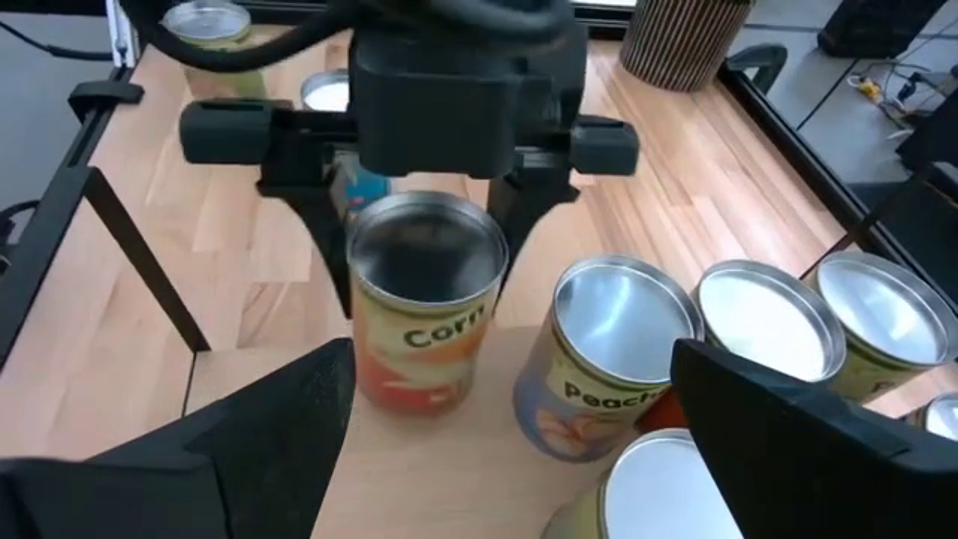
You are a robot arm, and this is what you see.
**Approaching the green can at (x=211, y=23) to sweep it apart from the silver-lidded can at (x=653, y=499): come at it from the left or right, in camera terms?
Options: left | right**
right

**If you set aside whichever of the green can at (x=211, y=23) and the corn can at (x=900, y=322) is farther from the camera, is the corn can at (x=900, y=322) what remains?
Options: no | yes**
yes

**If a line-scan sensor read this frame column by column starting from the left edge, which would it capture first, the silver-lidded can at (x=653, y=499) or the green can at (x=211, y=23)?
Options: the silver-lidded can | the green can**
the green can

